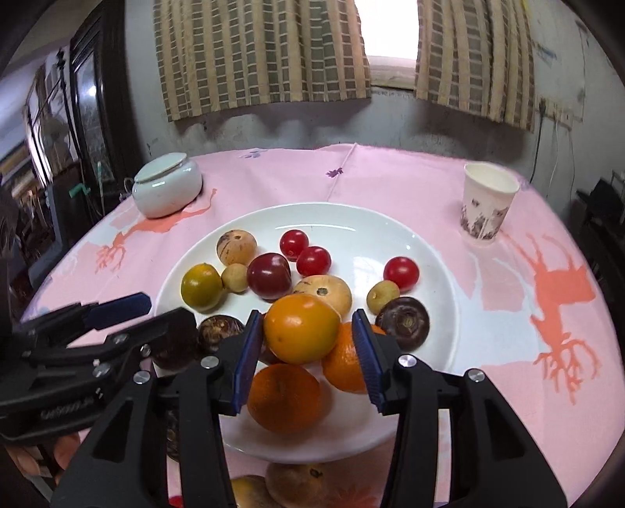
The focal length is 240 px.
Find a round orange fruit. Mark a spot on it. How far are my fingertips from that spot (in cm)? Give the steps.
Where the fingertips would meet: pixel (311, 321), depth ≈ 12.9 cm
Round orange fruit: pixel (300, 328), depth ≈ 11.0 cm
Ahead = object depth - fingertip depth = 11.0 - 12.9 = -1.9 cm
Right of the fingertips ≈ -0.5 cm
Down from the fingertips ≈ -0.2 cm
Distance = √(ahead² + right² + down²) = √((-1.9)² + (-0.5)² + (-0.2)²) = 2.0 cm
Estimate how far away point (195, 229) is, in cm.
31.6
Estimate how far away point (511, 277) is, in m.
0.191
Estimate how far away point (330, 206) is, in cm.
27.2
